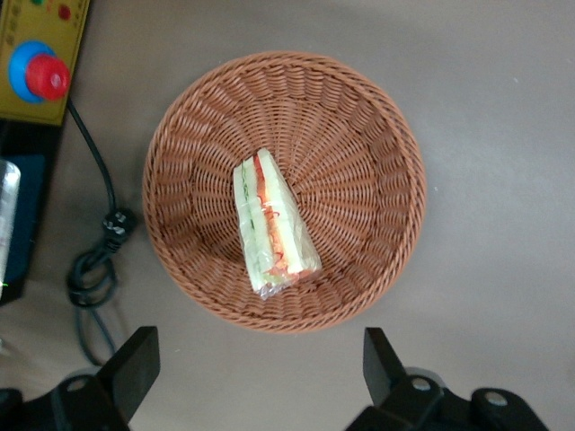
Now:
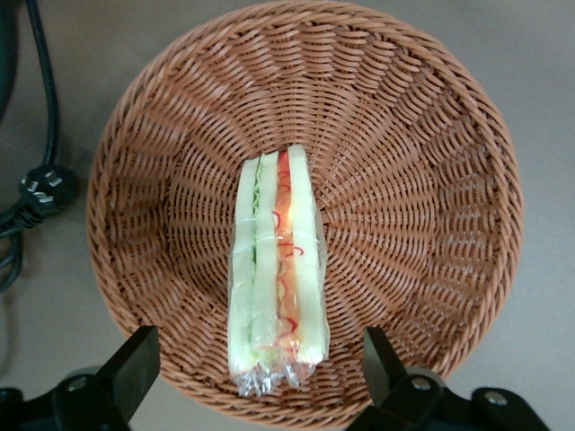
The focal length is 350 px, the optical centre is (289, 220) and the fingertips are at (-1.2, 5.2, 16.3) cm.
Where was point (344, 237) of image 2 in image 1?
[313, 198]
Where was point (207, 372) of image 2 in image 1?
[251, 309]
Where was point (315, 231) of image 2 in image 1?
[285, 199]
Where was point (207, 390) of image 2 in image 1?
[253, 319]
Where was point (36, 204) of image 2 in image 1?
[115, 235]
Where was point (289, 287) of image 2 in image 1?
[274, 235]
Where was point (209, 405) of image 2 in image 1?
[258, 328]
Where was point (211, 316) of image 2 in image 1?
[245, 276]
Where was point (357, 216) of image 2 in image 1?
[317, 182]
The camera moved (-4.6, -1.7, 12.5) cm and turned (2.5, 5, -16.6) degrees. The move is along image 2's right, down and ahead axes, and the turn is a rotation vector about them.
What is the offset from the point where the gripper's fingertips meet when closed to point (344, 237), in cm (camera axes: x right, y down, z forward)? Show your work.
Same point in image 1: (313, 198)
Lens distortion: small
Without the rotation = (313, 198) rotated by (-2.5, -5, 16.6) degrees = (286, 216)
Parallax in x = 286 − 344 = -58 px
Pixels from centre = 286 − 289 = -3 px
Depth = (focal length × move right − pixels from centre × move ahead) / parallax = (350 × (-4.6) − (-3) × 12.5) / (-58) = (-1610 − (-37.5)) / (-58) = -1572.5 / (-58) = 27.1 cm
Right of the camera = (x − centre x) × depth / focal length = (344 − 289) × 27.1 / 350 = 4.3 cm
Down from the camera = (y − centre y) × depth / focal length = (237 − 220) × 27.1 / 350 = 1.3 cm
From the fingertips = (right, down, depth) − fingertips = (4.3, 1.3, 27.1) − (-1.2, 5.2, 16.3) = (5.5, -3.9, 10.8) cm
Would closing now pinch that exact spot? no
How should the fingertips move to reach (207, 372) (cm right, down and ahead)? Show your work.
Same point in image 1: (251, 309)
Lens distortion: small
Without the rotation = (251, 309) rotated by (-2.5, -5, 16.6) degrees = (193, 307)
Parallax in y = 307 − 372 = -65 px
Pixels from centre = 307 − 220 = 87 px
Depth = (focal length × move down − pixels from centre × move ahead) / parallax = (350 × (-1.7) − 87 × 12.5) / (-65) = (-595 − 1087.5) / (-65) = -1682.5 / (-65) = 25.9 cm
Right of the camera = (x − centre x) × depth / focal length = (207 − 289) × 25.9 / 350 = -6.1 cm
Down from the camera = (y − centre y) × depth / focal length = (372 − 220) × 25.9 / 350 = 11.2 cm
From the fingertips = (right, down, depth) − fingertips = (-6.1, 11.2, 25.9) − (-1.2, 5.2, 16.3) = (-4.9, 6.0, 9.6) cm
Would closing now pinch that exact spot? no
